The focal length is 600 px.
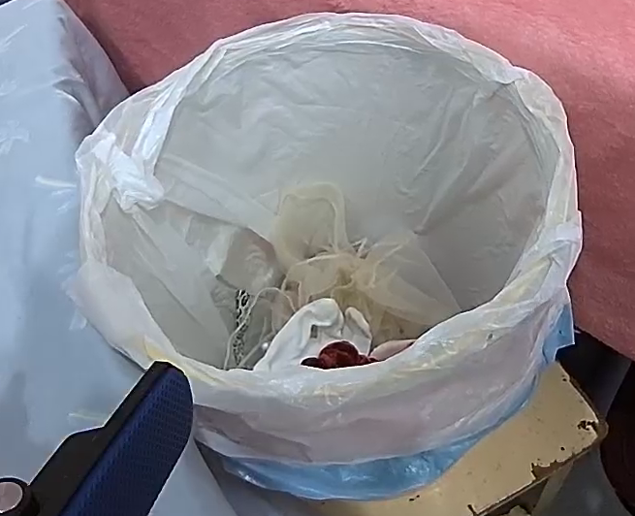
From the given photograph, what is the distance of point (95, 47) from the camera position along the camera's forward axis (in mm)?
541

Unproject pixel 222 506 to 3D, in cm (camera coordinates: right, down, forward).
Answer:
(-4.0, 9.6, 21.8)

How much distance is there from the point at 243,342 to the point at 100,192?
16.5 centimetres

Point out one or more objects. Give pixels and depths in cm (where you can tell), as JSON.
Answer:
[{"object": "small worn cream stand", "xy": [492, 483], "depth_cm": 41.7}, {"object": "thin white plastic bag", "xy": [143, 173], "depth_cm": 31.5}, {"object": "pink blanket", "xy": [628, 37], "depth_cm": 27.3}, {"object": "trash bin", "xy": [328, 250]}]

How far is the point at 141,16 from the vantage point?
0.534 meters

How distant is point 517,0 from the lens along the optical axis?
30.8 cm

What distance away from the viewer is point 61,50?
1.486 feet

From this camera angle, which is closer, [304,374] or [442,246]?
[304,374]

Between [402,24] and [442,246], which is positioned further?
[442,246]

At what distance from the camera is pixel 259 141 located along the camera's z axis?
402mm

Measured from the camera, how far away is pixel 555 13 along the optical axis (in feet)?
0.970

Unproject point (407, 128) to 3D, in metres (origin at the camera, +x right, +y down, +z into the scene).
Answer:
(0.059, -0.085, 0.388)

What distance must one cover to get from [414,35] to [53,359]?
26.3cm

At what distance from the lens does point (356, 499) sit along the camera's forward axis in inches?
10.79

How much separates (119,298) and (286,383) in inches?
3.53

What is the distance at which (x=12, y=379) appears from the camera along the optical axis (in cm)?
25.4

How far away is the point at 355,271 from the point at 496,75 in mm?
166

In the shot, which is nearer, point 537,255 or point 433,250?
point 537,255
